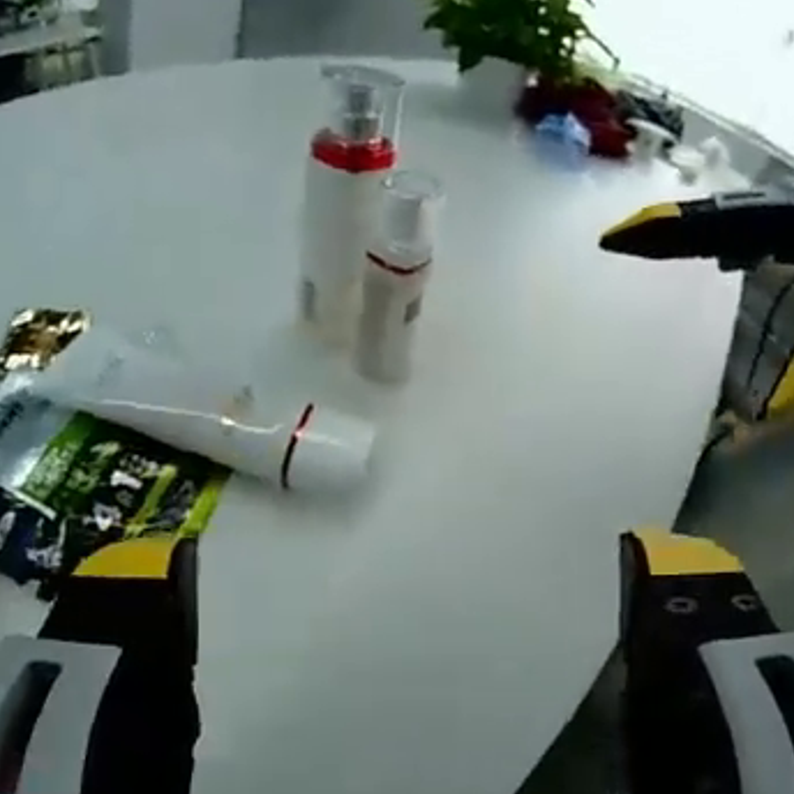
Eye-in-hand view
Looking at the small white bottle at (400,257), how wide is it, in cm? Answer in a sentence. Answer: The physical width of the small white bottle at (400,257) comes out to 3.2 cm.
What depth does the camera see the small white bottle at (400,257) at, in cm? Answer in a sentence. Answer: The camera sees the small white bottle at (400,257) at a depth of 24.1 cm.
